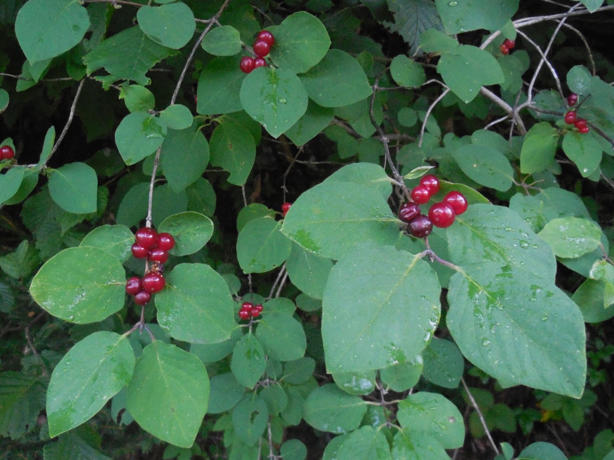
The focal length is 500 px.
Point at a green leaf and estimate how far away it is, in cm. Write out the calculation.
Pixel: (377, 307)
Edge pixels: (338, 371), (412, 255)
Span in pixels = √((412 − 338)² + (371 − 255)²) = 138 px
True span ≈ 5.0 cm
Depth = focal length × true span ÷ span in pixels = 500 × 5.0 ÷ 138 = 18.1 cm
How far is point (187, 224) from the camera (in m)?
0.266
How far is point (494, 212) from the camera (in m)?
0.208
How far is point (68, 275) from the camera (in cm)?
22.4
